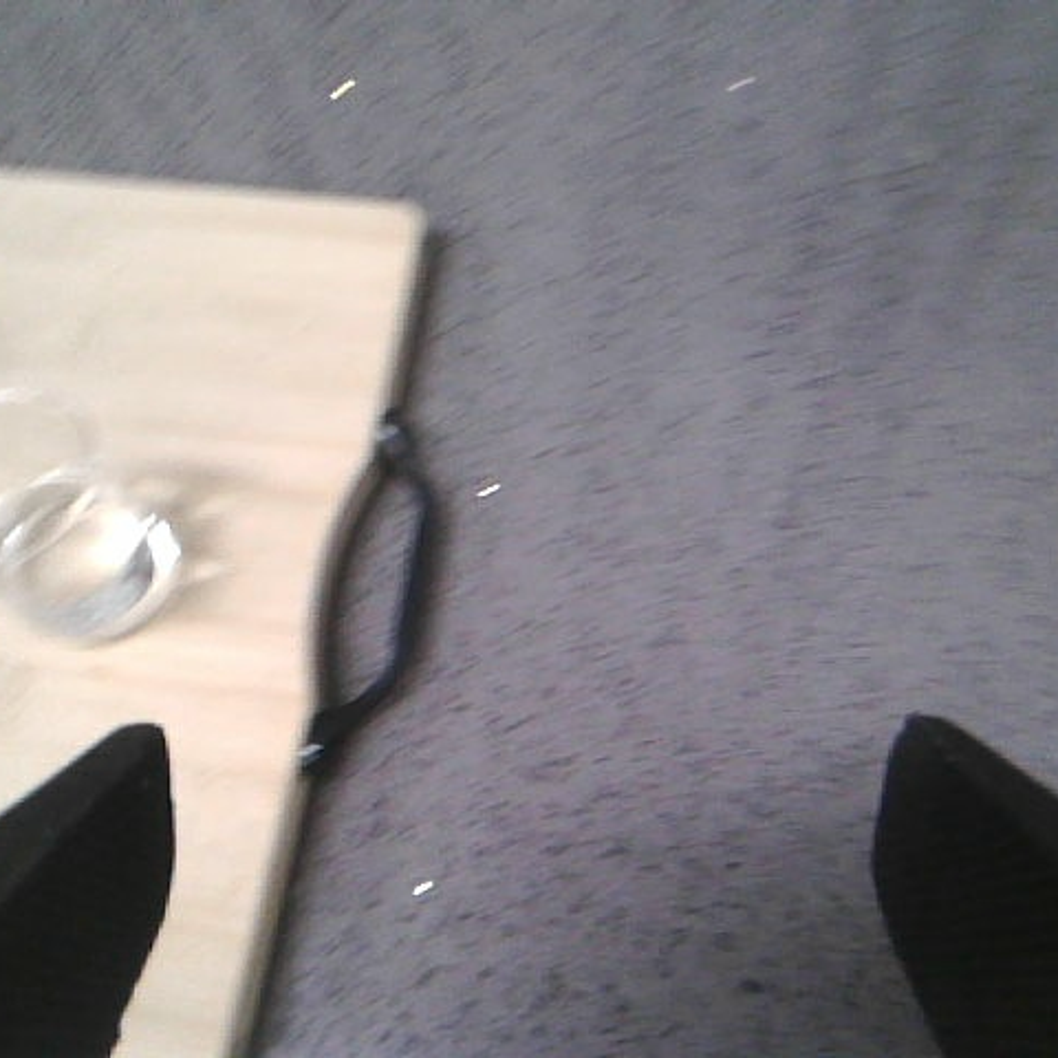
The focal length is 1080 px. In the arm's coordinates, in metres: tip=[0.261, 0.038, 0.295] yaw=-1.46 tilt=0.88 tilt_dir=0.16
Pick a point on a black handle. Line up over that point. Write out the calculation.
Black handle: at (338, 721)
Going straight down, the gripper lands at: (602, 987)
Error right in the image ~ -0.066 m
Error up in the image ~ 0.065 m
Image right, in the arm's axes = (cos(yaw), sin(yaw)) = (cos(-1.46), sin(-1.46)) = (0.111, -0.994)
Image up, in the arm's axes = (-sin(yaw), cos(yaw)) = (0.994, 0.111)
Move = error right * image right + error up * image up = -0.066 * (0.111, -0.994) + 0.065 * (0.994, 0.111) = (0.057, 0.073) m
Goal = tip + move = (0.261, 0.038) + (0.057, 0.073) = (0.318, 0.111) m
Length of the move = sqrt(0.057**2 + 0.073**2) = 0.093 m
Already lined up (within 0.02 m)? 0.093 >= 0.02, so no
